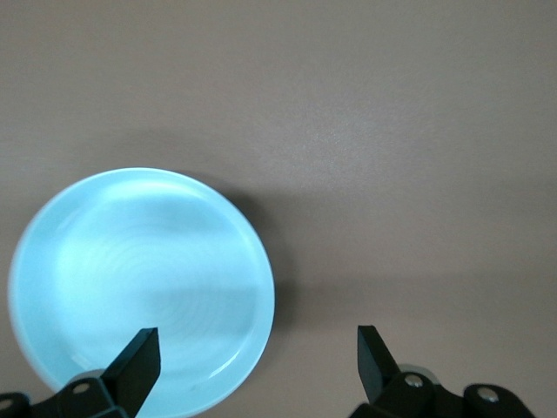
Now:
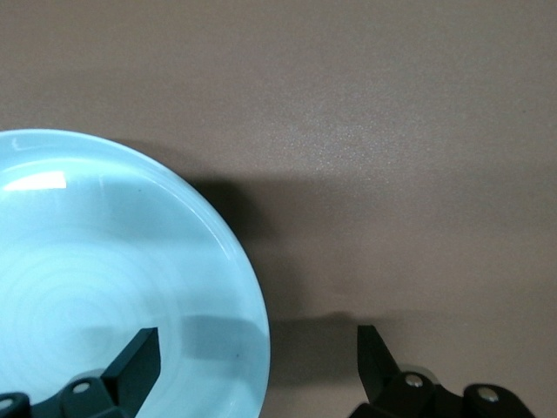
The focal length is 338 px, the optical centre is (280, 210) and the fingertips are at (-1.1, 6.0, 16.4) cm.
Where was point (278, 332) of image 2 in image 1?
[284, 290]
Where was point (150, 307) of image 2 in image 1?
[197, 278]
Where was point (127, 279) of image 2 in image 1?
[183, 259]
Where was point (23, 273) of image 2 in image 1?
[117, 255]
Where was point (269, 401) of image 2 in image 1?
[273, 339]
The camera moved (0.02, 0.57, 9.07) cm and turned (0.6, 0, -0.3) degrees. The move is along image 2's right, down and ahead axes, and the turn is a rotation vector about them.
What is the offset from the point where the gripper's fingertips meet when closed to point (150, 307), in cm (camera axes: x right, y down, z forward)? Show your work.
Match in image 1: (197, 278)
Lens distortion: small
With the camera's turn undone = (197, 278) rotated by (-0.6, 0, 0.3) degrees = (196, 281)
Shift in x = 196 - 150 = 46 px
Pixels from centre = 196 - 280 = -84 px
Depth = (focal length × move right - pixels from centre × move ahead) / shift = (338 × 0.02 - (-84) × 9.07) / 46 = (6.76 - (-761.88)) / 46 = 768.64 / 46 = 16.7 cm
Right of the camera = (x - centre x) × depth / focal length = (150 - 280) × 16.7 / 338 = -6.4 cm
Down from the camera = (y - centre y) × depth / focal length = (307 - 210) × 16.7 / 338 = 4.8 cm
Offset = (right, down, depth) - fingertips = (-6.4, 4.8, 16.7) - (-1.1, 6.0, 16.4) = (-5.3, -1.2, 0.3) cm
Between the fingers? no
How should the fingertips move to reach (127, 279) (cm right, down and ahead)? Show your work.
Match in image 1: (183, 259)
Lens distortion: small
With the camera's turn undone = (183, 259) rotated by (-0.6, 0, 0.3) degrees = (183, 262)
Shift in x = 183 - 127 = 56 px
Pixels from centre = 183 - 280 = -97 px
Depth = (focal length × move right - pixels from centre × move ahead) / shift = (338 × 0.02 - (-97) × 9.07) / 56 = (6.76 - (-879.79)) / 56 = 886.55 / 56 = 15.8 cm
Right of the camera = (x - centre x) × depth / focal length = (127 - 280) × 15.8 / 338 = -7.2 cm
Down from the camera = (y - centre y) × depth / focal length = (279 - 210) × 15.8 / 338 = 3.2 cm
Offset = (right, down, depth) - fingertips = (-7.2, 3.2, 15.8) - (-1.1, 6.0, 16.4) = (-6.1, -2.8, -0.6) cm
Between the fingers? no
